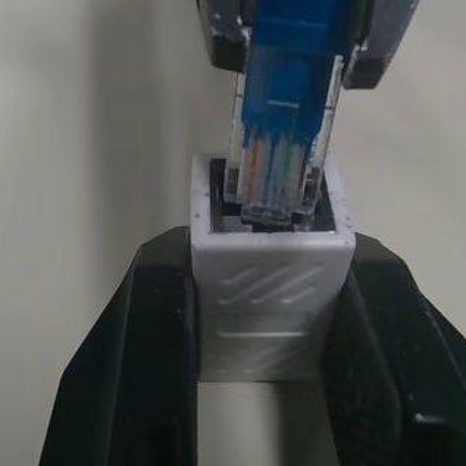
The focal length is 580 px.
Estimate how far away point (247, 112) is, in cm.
6.8
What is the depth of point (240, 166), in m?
0.072
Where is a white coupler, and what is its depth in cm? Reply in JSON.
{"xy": [268, 293], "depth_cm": 7.5}
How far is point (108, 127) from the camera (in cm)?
13.6
